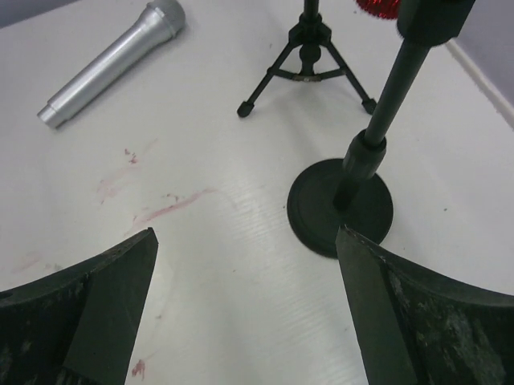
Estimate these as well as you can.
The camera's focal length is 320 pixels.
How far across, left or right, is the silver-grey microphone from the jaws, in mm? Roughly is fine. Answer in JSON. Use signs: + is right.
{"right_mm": -119}
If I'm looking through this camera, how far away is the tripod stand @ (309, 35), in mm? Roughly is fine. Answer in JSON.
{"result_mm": 308}
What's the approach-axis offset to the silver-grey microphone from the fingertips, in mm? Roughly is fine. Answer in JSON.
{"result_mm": 357}
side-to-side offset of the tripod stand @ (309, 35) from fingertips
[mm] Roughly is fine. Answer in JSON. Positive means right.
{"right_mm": 58}
